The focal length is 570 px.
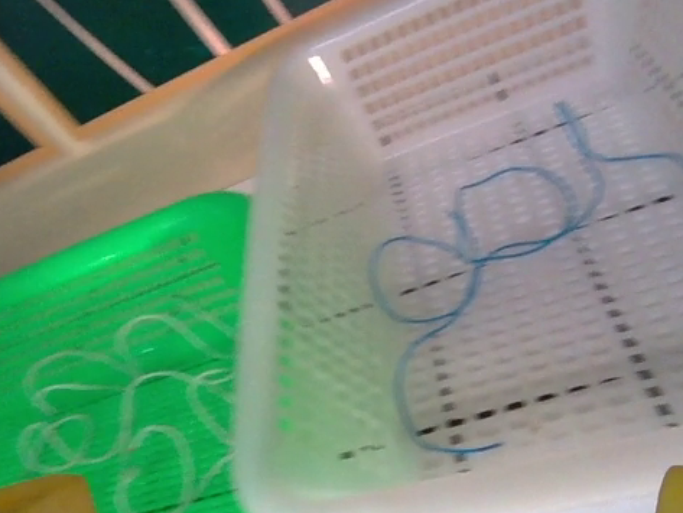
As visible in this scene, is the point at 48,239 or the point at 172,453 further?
the point at 48,239

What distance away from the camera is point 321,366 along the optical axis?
27.4 centimetres

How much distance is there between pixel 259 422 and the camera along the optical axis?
22.3cm

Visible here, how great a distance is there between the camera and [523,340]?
1.007ft

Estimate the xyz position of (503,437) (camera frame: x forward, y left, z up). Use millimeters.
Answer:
(278, -81, -91)

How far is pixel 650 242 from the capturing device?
31.1 centimetres

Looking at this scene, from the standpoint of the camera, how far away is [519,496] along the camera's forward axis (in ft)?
0.536

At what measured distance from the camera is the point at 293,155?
1.161 ft

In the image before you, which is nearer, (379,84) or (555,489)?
(555,489)

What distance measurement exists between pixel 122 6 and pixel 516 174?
30.9 centimetres

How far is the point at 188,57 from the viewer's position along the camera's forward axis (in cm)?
45.9

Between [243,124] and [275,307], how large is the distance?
278mm

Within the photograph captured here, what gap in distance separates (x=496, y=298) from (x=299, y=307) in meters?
0.122

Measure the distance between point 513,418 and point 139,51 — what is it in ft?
1.253

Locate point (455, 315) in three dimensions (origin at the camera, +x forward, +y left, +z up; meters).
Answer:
(0.333, -0.067, -0.035)

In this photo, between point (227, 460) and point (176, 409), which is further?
point (176, 409)

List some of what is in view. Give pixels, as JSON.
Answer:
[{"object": "blue cable", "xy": [475, 250]}]

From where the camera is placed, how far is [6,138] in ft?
1.628
